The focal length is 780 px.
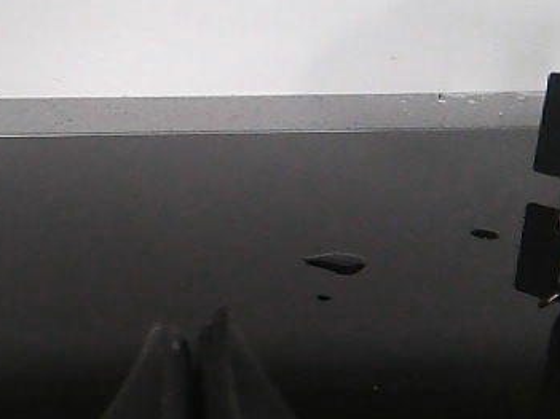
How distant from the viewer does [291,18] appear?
54.5 cm

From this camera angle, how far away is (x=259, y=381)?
93mm

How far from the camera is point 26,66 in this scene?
1.734 ft

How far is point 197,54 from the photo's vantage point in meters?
0.546

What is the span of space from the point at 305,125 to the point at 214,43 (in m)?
0.096

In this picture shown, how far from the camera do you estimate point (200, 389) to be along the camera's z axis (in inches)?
3.93

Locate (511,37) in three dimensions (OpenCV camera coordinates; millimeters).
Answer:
(164, -124, 578)

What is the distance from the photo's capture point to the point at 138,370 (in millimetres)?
100

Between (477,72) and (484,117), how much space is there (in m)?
0.065

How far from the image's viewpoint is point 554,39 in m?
0.583

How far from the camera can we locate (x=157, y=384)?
91 mm

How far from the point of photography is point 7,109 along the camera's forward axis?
0.513 m

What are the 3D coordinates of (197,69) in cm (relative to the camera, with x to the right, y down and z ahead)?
(-5.9, -10.0, 55.0)

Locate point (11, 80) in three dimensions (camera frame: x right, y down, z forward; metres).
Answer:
(-0.188, -0.091, 0.531)

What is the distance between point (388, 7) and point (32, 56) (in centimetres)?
25.2
